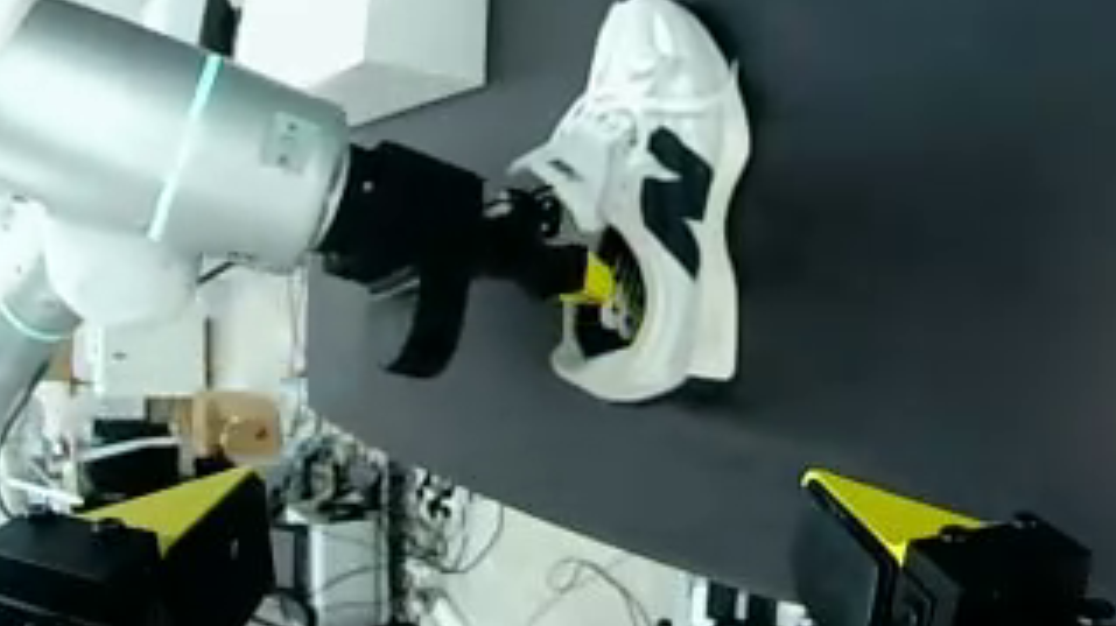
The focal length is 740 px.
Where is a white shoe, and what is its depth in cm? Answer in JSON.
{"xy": [645, 159], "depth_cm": 46.6}
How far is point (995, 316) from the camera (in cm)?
35.9
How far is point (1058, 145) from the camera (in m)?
0.336
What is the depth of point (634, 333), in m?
0.485
